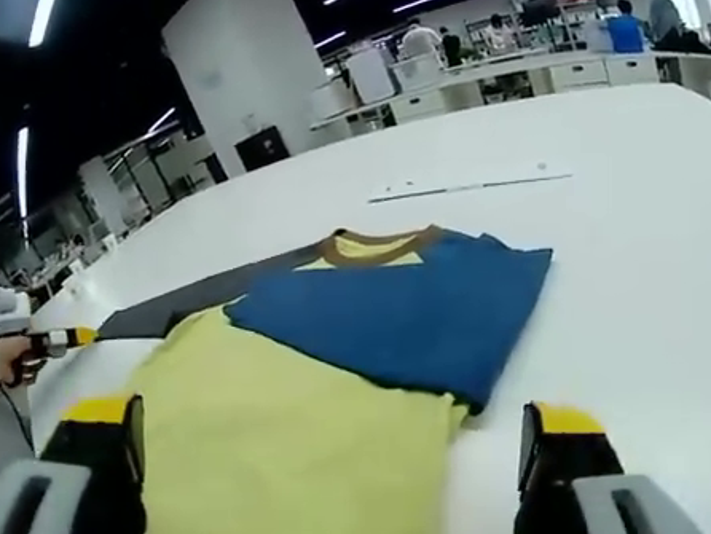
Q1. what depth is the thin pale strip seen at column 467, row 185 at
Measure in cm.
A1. approx. 40.9 centimeters

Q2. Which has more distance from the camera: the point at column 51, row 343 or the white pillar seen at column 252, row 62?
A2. the white pillar seen at column 252, row 62

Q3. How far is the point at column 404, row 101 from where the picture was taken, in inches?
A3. approx. 82.8 inches

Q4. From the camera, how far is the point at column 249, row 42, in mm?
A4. approx. 2346 millimeters

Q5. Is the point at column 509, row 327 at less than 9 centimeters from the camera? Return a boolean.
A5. false

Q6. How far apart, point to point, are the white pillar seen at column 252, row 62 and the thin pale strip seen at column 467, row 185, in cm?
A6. approx. 274.6 centimeters

